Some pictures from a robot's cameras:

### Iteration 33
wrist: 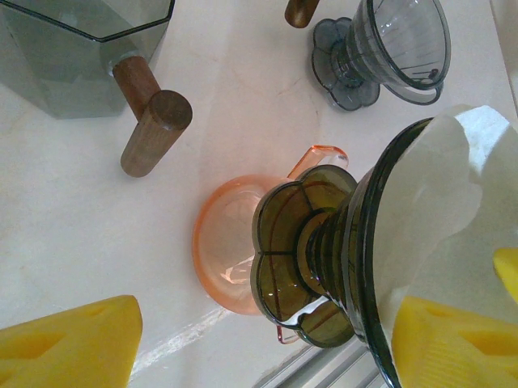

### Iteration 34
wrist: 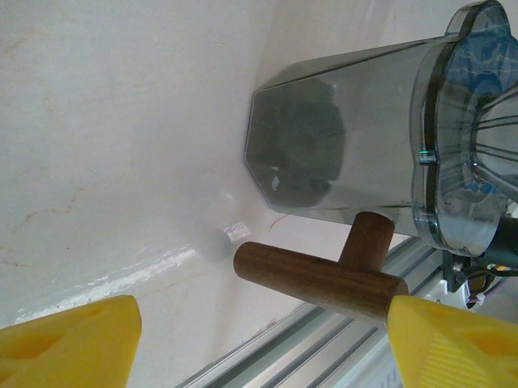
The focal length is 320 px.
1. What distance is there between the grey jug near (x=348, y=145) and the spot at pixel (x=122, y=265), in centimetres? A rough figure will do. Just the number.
11
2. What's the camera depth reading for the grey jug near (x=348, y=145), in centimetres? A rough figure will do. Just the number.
13
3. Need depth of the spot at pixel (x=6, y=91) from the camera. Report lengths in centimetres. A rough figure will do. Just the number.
11
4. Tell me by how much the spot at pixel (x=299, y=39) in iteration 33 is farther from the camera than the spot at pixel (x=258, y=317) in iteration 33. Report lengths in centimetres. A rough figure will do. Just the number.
5
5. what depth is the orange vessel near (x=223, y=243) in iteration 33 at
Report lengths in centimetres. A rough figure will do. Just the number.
24
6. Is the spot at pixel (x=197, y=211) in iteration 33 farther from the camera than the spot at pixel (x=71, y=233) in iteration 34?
yep
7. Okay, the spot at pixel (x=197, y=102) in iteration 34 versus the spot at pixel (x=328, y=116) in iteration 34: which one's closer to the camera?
spot at pixel (x=328, y=116) in iteration 34
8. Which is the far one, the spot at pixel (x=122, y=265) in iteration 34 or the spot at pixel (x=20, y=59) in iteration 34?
spot at pixel (x=122, y=265) in iteration 34
